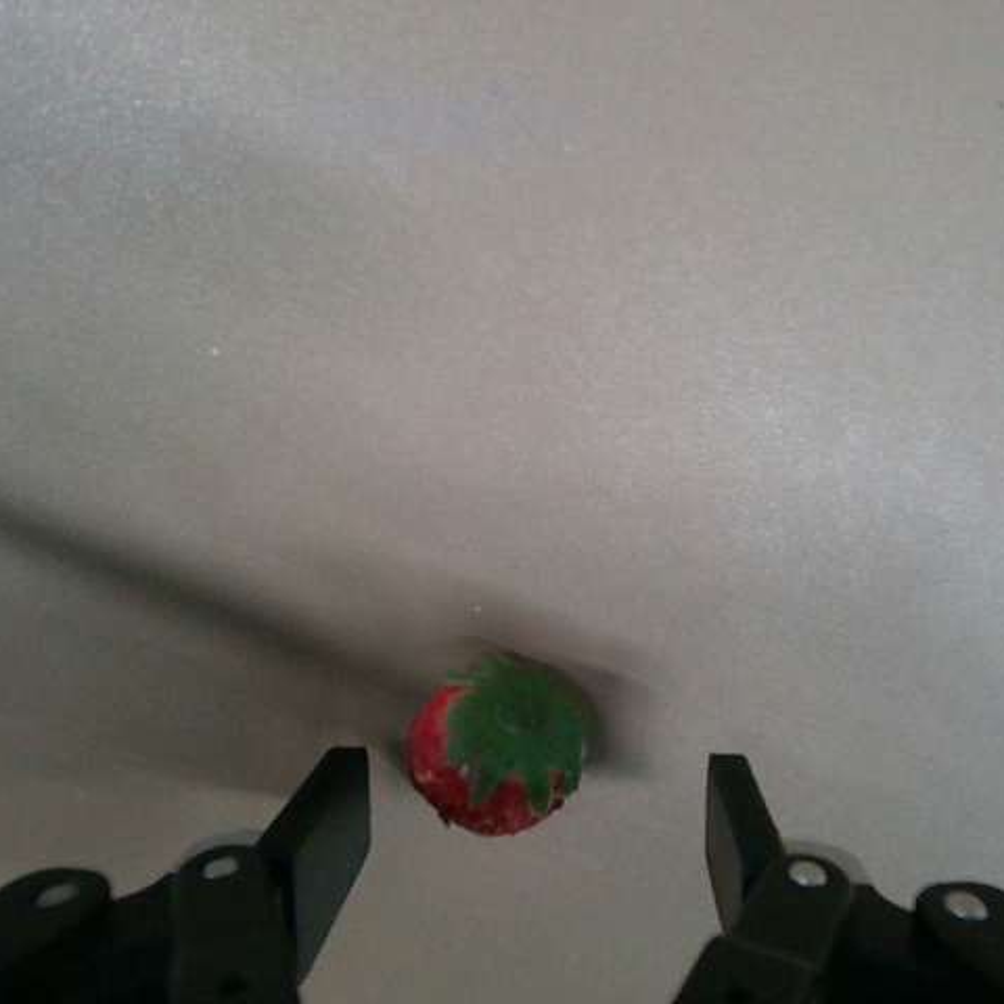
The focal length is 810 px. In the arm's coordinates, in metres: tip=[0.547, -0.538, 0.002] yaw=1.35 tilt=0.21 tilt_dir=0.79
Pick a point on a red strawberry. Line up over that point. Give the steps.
Red strawberry: pixel (494, 747)
Going straight down, the gripper lands at: (533, 801)
Offset right in the image ≈ -0.008 m
Offset up in the image ≈ 0.026 m
Image right, in the arm's axes = (cos(yaw), sin(yaw)) = (cos(1.35), sin(1.35)) = (0.219, 0.976)
Image up, in the arm's axes = (-sin(yaw), cos(yaw)) = (-0.976, 0.219)
Move = offset right · image right + offset up · image up = -0.008 · (0.219, 0.976) + 0.026 · (-0.976, 0.219) = (-0.027, -0.002) m
Target = tip + move = (0.547, -0.538) + (-0.027, -0.002) = (0.520, -0.540) m
Length of the move = √((-0.027)² + (-0.002)²) = 0.027 m
Already lined up (within 0.02 m)? 0.027 ≥ 0.02, so no
